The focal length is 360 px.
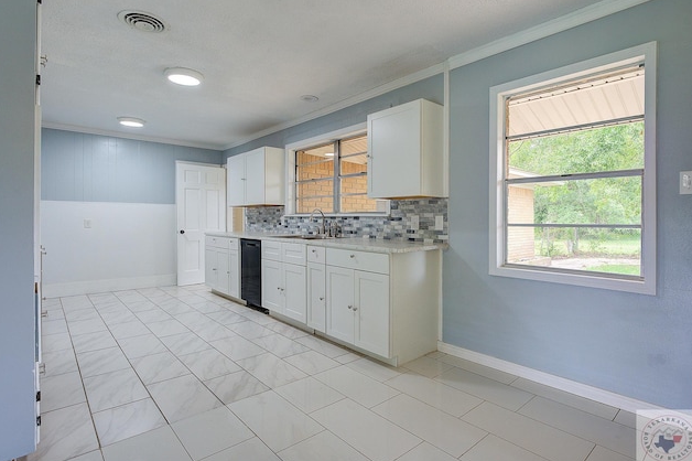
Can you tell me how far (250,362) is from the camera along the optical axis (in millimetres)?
2782

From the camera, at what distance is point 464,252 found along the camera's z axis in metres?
2.86

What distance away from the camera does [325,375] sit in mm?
2550

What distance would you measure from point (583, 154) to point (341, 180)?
96.3 inches

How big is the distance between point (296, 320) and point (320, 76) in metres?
2.35

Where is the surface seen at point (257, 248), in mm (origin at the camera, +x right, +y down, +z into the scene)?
(-1042, 215, 4202)

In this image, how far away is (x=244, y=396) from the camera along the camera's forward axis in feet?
7.39

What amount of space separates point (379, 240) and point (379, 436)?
185 cm

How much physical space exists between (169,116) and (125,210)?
6.25 ft

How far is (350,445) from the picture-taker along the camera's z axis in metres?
1.77

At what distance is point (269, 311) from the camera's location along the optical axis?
4.12m

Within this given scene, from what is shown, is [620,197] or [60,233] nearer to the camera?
[620,197]

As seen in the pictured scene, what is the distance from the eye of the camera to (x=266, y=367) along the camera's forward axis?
8.77ft

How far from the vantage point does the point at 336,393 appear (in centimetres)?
229

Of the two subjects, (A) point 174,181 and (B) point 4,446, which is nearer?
(B) point 4,446

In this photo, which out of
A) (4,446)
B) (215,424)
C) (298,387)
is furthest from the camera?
(298,387)

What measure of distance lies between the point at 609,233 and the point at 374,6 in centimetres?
204

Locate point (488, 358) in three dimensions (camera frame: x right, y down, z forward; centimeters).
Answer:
(108, 97, 270)

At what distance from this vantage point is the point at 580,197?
7.75 feet

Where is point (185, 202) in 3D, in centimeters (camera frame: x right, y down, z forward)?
(-266, -46, 595)

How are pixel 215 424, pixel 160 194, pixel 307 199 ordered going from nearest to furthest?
pixel 215 424
pixel 307 199
pixel 160 194

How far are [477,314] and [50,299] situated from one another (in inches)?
215

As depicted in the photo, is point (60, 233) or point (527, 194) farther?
point (60, 233)
